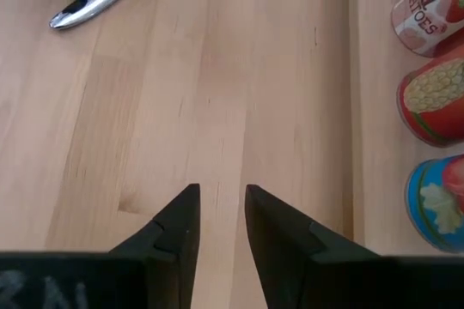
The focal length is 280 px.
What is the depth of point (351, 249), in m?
0.06
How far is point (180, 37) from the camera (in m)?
0.26
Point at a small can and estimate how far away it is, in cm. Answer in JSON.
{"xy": [435, 88], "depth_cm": 19.0}
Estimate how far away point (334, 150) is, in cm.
25.5
